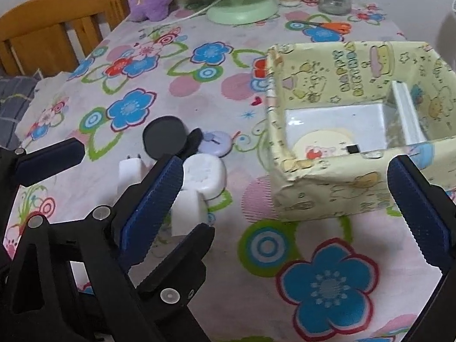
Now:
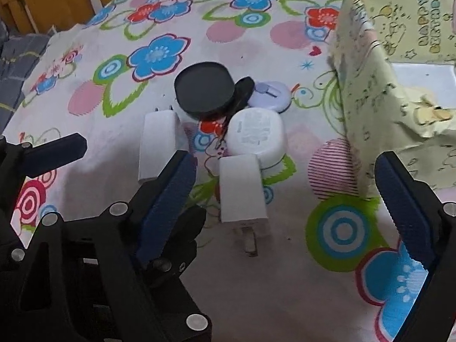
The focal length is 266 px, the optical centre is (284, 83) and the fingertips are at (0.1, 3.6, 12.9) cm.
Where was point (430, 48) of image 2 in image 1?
[353, 92]
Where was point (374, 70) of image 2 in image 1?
[267, 130]
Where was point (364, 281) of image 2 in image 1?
[283, 285]
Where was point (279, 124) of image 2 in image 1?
[218, 166]
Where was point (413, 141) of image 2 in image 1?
[286, 182]
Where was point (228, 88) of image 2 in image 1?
[182, 138]
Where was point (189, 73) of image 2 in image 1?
[153, 126]
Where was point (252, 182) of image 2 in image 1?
[195, 210]
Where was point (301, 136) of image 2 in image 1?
[238, 174]
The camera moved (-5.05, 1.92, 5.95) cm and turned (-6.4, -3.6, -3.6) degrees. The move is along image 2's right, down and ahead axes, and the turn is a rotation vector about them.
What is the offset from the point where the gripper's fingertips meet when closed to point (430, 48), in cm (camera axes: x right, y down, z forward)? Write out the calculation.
Same point in image 1: (353, 92)
Lens distortion: too large to triangulate
Depth by eye ≈ 24.7 cm
Right of the camera ≈ 15.3 cm
Down from the camera ≈ -3.7 cm
From the fingertips = (right, down, depth) - fingertips = (15.3, -3.7, 24.7) - (0.1, 3.6, 12.9) = (15.2, -7.3, 11.8) cm
Would closing now pinch that exact spot? no
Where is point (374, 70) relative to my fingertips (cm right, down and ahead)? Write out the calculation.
Same point in image 1: (267, 130)
Lens distortion: small
With the camera's turn undone = (267, 130) rotated by (6.4, 3.6, 3.6) degrees = (282, 99)
Disparity in x = 282 - 374 = -92 px
Pixels from centre = 282 - 284 = -2 px
Depth = (focal length × move right - pixels from centre × move ahead) / disparity = (266 × (-5.05) - (-2) × 5.95) / (-92) = (-1343.3 - (-11.9)) / (-92) = -1331.4 / (-92) = 14.5 cm
Right of the camera ≈ 5.1 cm
Down from the camera ≈ -0.7 cm
From the fingertips = (right, down, depth) - fingertips = (5.1, -0.7, 14.5) - (0.1, 3.6, 12.9) = (5.0, -4.3, 1.6) cm
Would closing now pinch that exact spot? no
